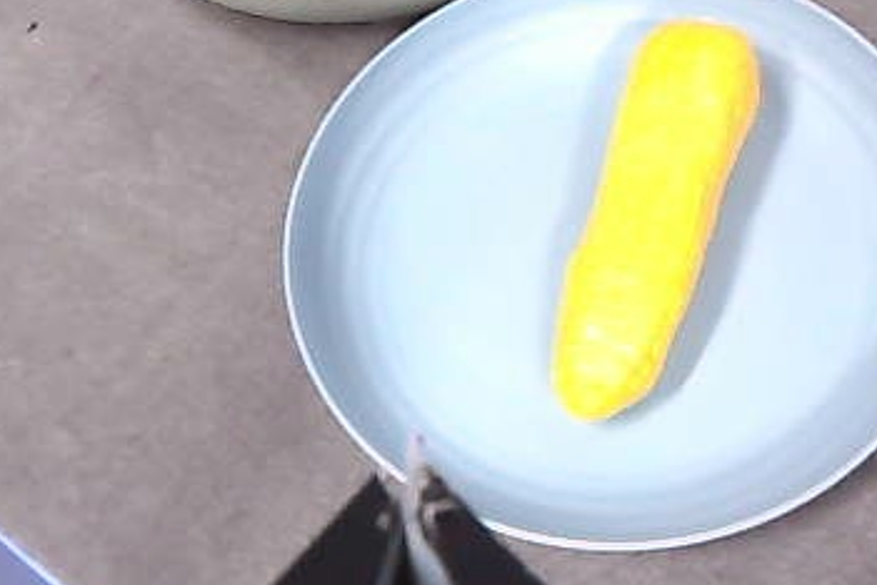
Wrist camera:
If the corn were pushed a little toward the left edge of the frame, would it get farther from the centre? no
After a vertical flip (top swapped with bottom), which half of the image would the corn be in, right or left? right
